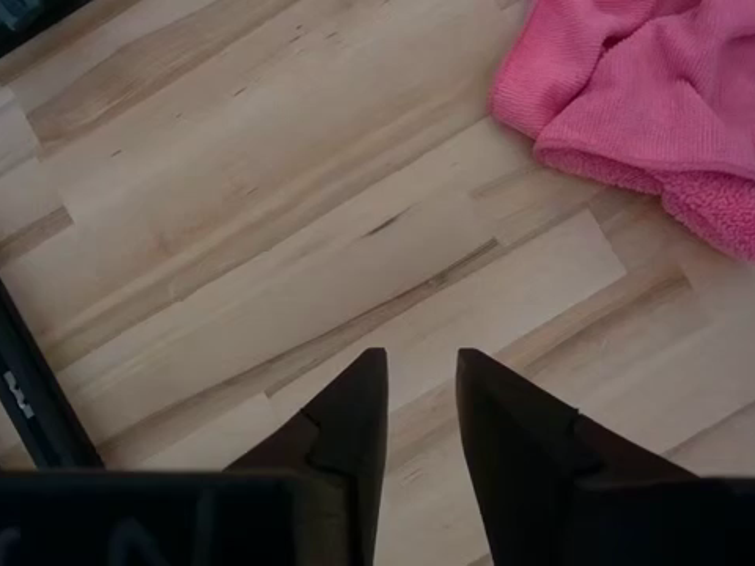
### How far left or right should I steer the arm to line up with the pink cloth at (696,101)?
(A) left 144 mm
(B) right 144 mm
(B)

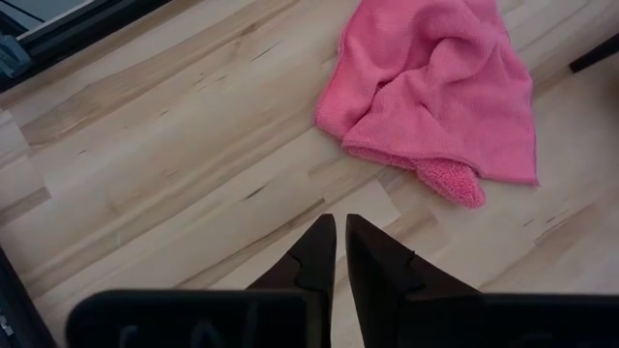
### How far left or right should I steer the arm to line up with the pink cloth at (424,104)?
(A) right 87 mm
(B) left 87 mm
(A)

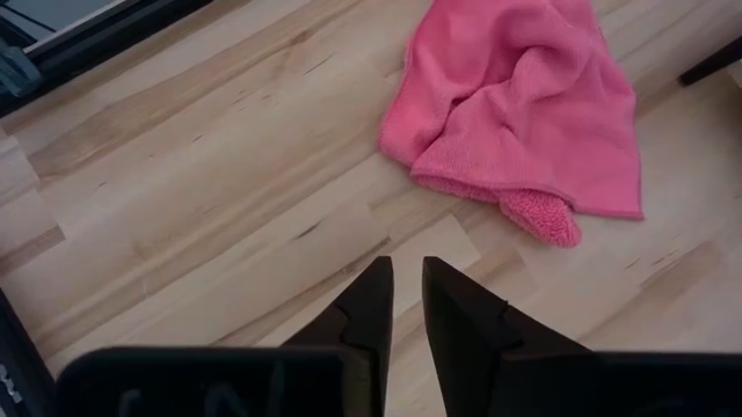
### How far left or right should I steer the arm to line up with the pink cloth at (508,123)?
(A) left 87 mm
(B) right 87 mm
(B)

